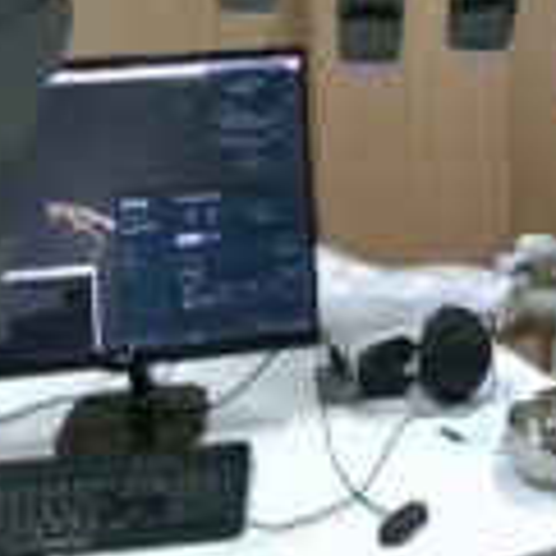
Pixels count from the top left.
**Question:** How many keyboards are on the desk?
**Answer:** One

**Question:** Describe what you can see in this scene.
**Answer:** A white desk holds a black monitor with a dark interface on its screen, and a black keyboard in front of it. To the right are a black headset-like object, some cables, a small dark device and a shiny metal bowl. Behind the desk are wood-toned panels and something wrapped in whitish plastic-like material.

**Question:** distance camera the monitor at (163,204)
Report lengths in centimeters. Just the number.
**Answer:** 90.9

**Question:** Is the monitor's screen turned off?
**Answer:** No, the screen is on and showing windows.

**Question:** Estimate how far from the lens the keyboard at (43,503) is. Report lengths in centimeters. Just the number.
**Answer:** 76.7

**Question:** Please tell me whether the point at (539,172) or the point at (250,107) is farther from the camera.
**Answer:** point at (539,172)

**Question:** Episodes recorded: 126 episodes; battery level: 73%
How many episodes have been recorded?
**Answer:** 126 episodes

**Question:** Would the point at (282,48) be farther from the viewpoint than the shiny bowl at (553,438)?
**Answer:** Yes.

